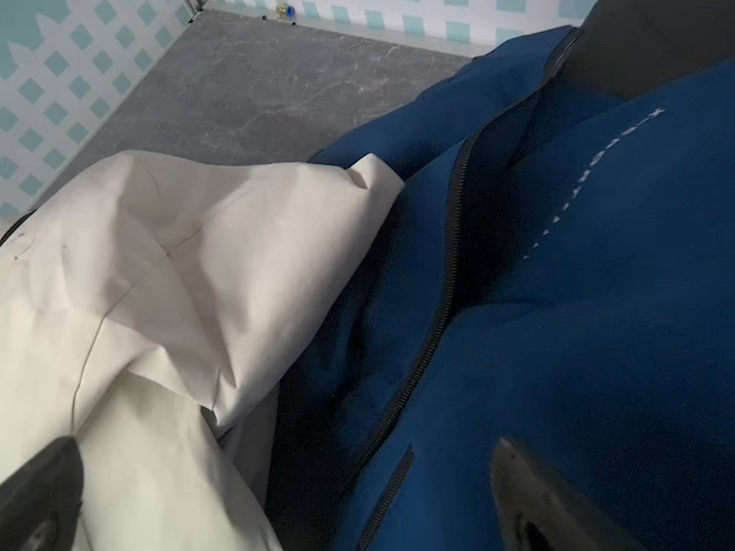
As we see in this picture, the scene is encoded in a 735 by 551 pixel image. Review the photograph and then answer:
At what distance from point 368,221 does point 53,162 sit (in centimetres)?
73.8

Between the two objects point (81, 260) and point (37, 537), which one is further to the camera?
point (81, 260)

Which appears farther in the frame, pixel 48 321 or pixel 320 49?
pixel 320 49

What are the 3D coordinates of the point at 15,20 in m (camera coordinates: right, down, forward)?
(-0.538, -0.364, 0.520)

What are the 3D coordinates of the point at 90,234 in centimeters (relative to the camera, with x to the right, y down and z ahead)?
(-13.5, -1.8, 18.2)

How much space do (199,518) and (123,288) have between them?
0.093 m

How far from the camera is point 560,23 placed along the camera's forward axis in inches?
17.43

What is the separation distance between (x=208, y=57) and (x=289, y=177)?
1.790 feet

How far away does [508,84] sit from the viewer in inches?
11.71

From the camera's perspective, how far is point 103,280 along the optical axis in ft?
0.558

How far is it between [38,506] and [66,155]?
79.9 cm

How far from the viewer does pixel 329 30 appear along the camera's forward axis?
0.559 metres

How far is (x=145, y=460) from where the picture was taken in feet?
0.510

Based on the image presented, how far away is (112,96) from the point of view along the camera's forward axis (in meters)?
0.685

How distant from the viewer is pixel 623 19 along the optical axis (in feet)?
1.198

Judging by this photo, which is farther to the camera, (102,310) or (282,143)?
(282,143)

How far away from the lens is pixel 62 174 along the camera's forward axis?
2.124 feet

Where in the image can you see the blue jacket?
(669, 258)
